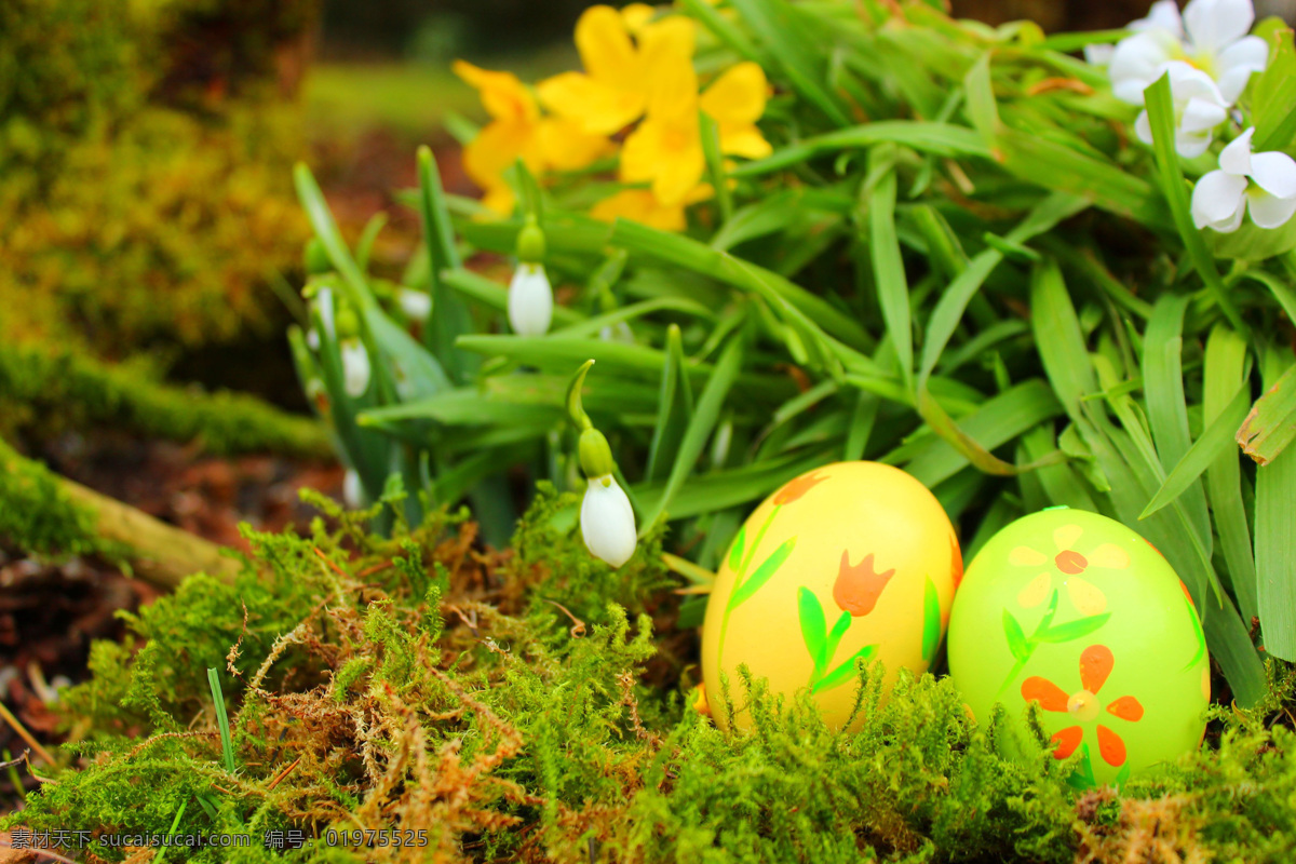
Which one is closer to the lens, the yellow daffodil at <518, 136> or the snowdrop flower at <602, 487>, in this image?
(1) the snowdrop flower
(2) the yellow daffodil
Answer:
(1)
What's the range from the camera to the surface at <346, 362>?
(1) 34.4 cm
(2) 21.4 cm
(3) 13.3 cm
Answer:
(2)
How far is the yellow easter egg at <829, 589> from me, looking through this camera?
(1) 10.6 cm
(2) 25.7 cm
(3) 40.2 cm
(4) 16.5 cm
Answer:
(4)
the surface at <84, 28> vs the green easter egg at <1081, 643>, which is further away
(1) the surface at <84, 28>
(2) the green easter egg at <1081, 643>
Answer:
(1)
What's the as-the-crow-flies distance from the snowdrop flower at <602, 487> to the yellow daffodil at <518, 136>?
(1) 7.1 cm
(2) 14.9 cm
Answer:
(2)
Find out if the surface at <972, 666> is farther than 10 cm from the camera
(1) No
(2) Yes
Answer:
(2)
